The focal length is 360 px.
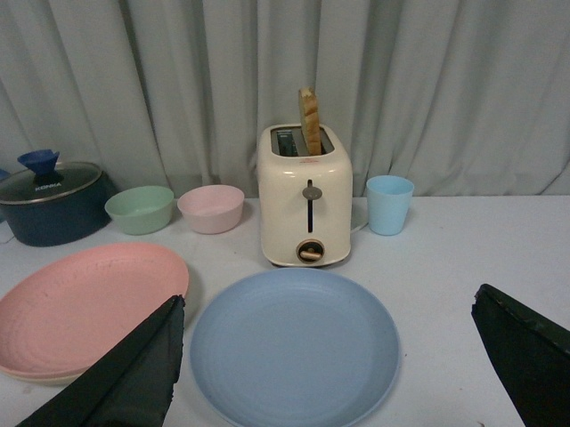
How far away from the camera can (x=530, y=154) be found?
0.646 metres

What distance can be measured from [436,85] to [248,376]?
52.8 centimetres

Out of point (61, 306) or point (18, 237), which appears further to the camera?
point (18, 237)

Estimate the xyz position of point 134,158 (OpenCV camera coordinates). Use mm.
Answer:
(-288, -113, 672)

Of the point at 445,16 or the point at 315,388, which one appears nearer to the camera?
the point at 315,388

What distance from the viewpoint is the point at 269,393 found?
351mm

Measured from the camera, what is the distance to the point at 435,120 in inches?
24.13

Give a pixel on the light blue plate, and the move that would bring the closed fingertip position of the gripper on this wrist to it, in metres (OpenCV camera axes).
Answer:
(294, 348), offset (0.002, 0.124, 0.297)

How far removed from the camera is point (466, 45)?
0.550 metres

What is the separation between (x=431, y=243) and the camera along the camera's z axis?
22.69 inches

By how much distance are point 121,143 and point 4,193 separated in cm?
20.0

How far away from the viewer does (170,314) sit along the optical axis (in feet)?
0.300

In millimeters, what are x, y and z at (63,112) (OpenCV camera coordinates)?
(-393, -187, 623)

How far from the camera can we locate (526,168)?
26.07 inches

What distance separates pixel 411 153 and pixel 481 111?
13.1cm

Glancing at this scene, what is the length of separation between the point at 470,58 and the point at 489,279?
1.147 ft

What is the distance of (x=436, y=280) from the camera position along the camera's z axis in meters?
0.497

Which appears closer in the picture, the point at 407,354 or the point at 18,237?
the point at 407,354
